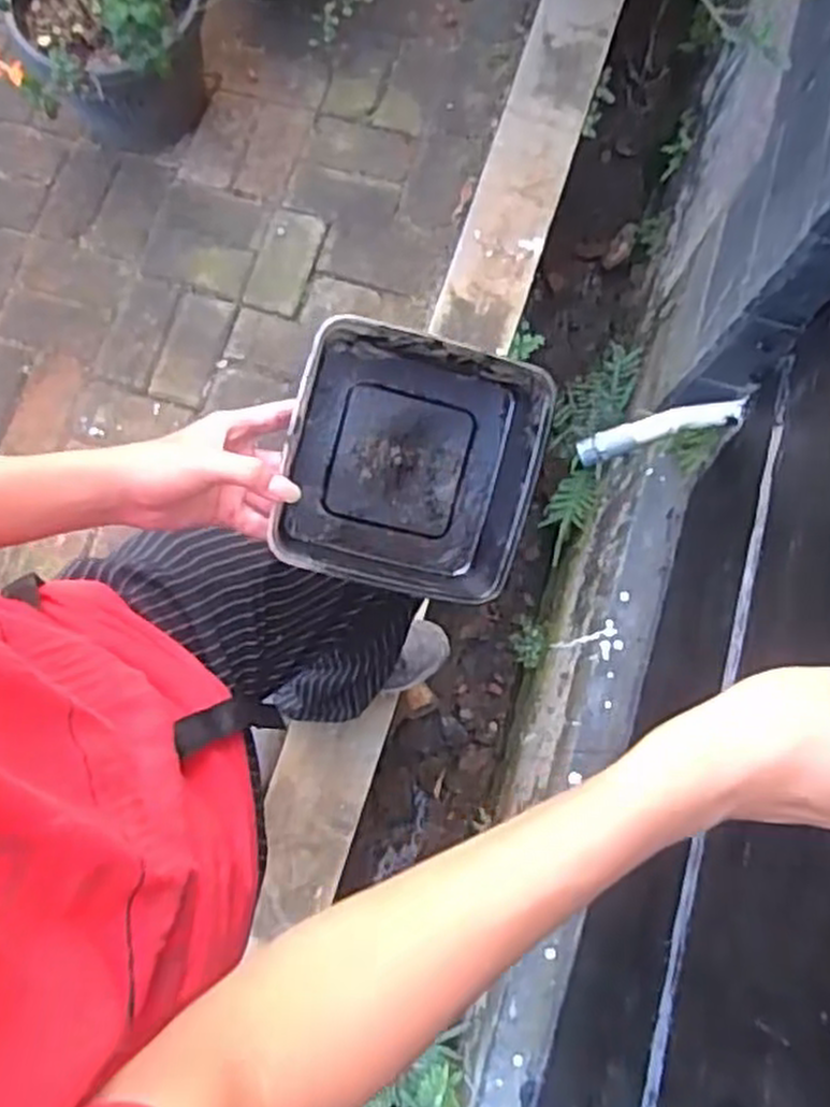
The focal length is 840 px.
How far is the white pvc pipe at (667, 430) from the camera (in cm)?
117.8
